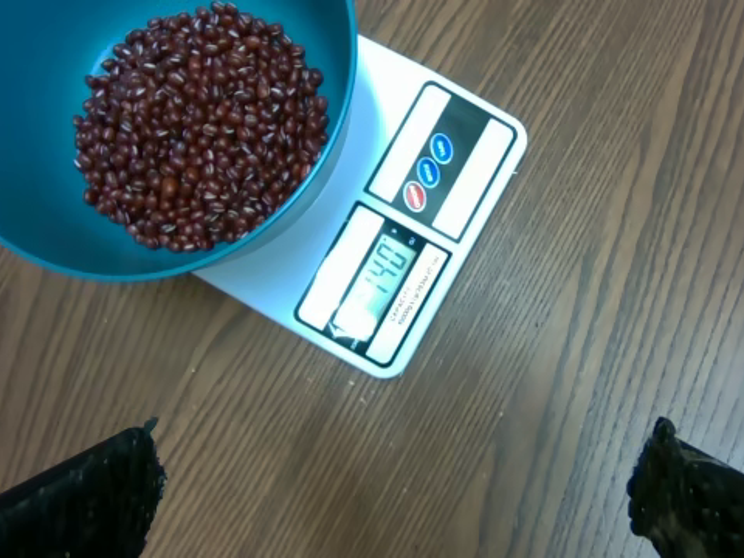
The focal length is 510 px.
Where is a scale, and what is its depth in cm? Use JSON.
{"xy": [347, 272], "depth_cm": 25.4}
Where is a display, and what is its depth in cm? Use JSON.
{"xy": [385, 268], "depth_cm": 25.4}
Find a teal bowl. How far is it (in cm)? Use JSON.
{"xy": [10, 53], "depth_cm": 21.3}
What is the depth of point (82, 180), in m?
0.23
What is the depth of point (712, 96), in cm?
27.0
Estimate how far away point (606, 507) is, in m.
0.25
